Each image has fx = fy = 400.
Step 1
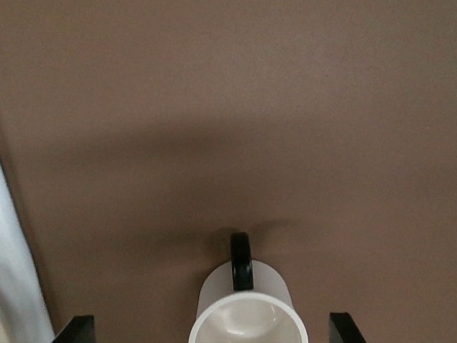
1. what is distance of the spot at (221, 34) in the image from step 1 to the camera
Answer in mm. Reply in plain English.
353mm from the camera.
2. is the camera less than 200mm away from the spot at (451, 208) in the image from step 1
No
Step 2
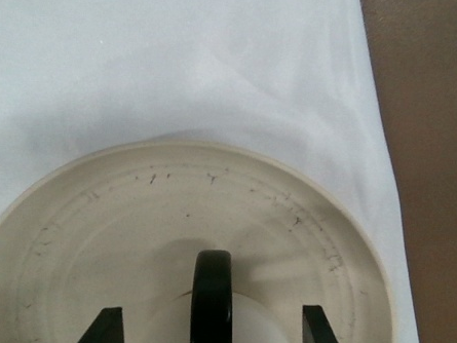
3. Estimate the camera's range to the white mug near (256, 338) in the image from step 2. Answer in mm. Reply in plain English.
Roughly 195mm.
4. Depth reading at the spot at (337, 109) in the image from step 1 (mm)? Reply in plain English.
363mm, roughly.
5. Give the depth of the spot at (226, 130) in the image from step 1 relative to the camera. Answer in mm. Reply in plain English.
About 368mm from the camera.
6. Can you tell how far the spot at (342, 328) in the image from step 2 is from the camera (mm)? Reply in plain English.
Its depth is about 225mm.
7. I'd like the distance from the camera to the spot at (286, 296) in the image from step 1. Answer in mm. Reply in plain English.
I'd say 332mm.
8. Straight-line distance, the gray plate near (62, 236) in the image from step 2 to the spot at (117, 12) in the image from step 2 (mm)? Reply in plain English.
Looks like 123mm.
